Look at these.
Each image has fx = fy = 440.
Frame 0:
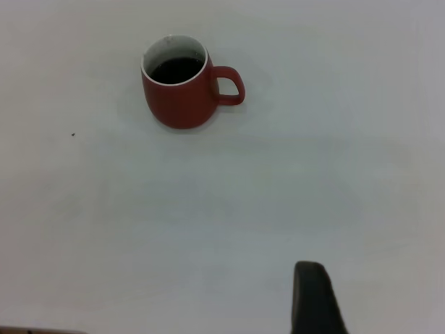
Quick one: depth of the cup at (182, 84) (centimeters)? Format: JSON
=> {"answer_cm": 49.4}
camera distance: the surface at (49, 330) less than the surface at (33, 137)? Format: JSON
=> {"answer": true}
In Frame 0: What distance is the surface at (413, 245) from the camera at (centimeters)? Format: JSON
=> {"answer_cm": 48.4}
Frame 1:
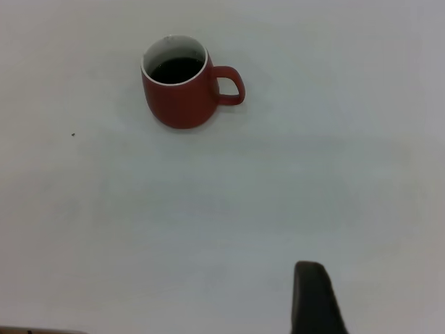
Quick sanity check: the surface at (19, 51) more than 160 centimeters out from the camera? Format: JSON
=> {"answer": false}
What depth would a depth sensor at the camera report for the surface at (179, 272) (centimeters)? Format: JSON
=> {"answer_cm": 47.7}
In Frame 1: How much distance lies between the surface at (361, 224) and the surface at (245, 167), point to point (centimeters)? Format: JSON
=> {"answer_cm": 14.9}
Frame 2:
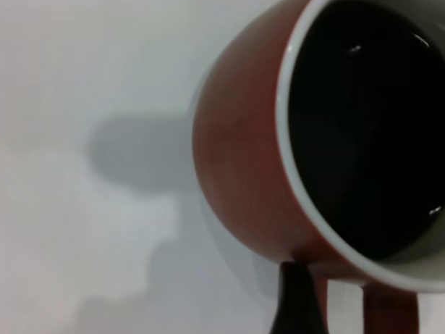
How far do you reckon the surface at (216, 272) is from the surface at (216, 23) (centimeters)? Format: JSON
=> {"answer_cm": 10.6}
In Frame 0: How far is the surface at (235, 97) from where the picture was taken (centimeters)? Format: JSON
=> {"answer_cm": 56.2}
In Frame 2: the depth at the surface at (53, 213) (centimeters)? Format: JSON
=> {"answer_cm": 17.2}
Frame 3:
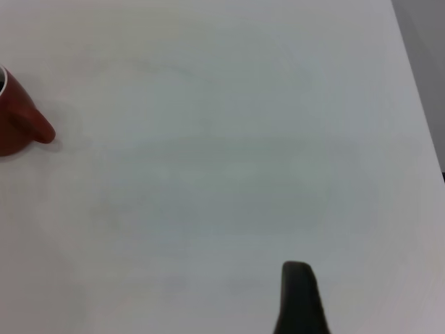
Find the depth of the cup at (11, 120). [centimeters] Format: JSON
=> {"answer_cm": 50.7}
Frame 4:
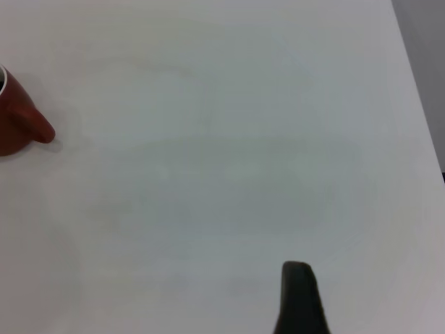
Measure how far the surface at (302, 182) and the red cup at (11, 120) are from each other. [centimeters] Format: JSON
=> {"answer_cm": 34.6}
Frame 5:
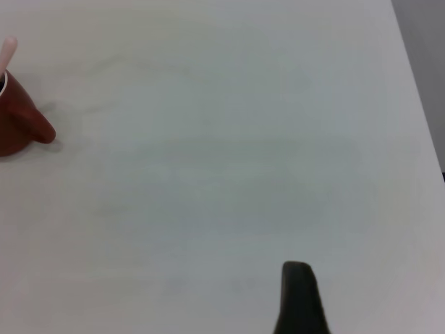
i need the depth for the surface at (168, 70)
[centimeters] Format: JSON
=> {"answer_cm": 61.3}
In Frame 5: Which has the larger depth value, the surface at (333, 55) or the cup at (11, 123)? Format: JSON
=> {"answer": "surface at (333, 55)"}
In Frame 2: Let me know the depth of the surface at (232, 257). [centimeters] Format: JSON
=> {"answer_cm": 19.0}
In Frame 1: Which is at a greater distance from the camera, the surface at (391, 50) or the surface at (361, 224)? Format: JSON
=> {"answer": "surface at (391, 50)"}
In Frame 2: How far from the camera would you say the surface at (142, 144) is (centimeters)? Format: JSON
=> {"answer_cm": 18.0}
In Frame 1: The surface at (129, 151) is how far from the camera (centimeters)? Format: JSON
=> {"answer_cm": 55.8}
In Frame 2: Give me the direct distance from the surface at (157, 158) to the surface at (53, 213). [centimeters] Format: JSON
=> {"answer_cm": 4.6}
